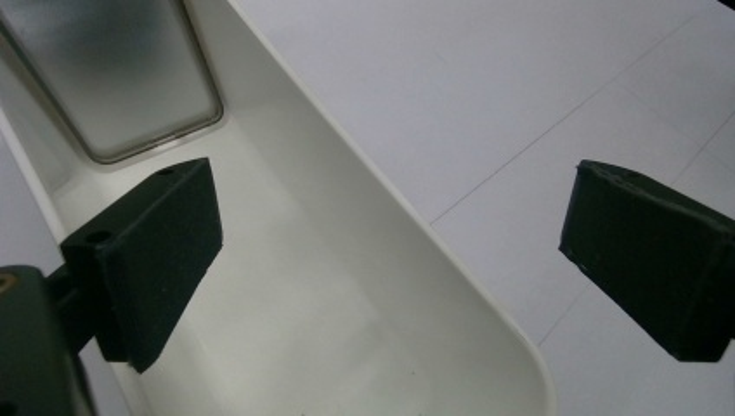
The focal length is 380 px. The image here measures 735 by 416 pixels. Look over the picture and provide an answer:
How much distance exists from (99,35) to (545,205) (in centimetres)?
28.2

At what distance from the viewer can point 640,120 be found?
32.0cm

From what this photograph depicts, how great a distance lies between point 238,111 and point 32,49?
0.097 m

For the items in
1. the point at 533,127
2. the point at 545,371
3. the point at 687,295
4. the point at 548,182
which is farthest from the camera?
the point at 533,127

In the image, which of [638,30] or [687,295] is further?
[638,30]

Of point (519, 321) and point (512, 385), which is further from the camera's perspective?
point (519, 321)

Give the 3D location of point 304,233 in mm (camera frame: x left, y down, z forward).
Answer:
(36, 14, 214)

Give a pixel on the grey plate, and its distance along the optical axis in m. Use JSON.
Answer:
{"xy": [122, 78], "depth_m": 0.205}

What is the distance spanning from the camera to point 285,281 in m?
0.202

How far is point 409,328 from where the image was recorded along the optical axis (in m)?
0.178

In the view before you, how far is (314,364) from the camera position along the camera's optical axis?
18.6cm

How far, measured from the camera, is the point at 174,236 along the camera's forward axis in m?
0.074

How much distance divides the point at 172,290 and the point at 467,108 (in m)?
0.262

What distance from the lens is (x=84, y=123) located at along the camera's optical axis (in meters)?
0.205

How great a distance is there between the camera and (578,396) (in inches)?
7.99

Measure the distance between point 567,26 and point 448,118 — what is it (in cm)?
19.4

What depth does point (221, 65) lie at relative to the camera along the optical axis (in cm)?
20.8

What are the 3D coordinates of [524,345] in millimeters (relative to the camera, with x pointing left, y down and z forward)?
(-47, 42, 113)
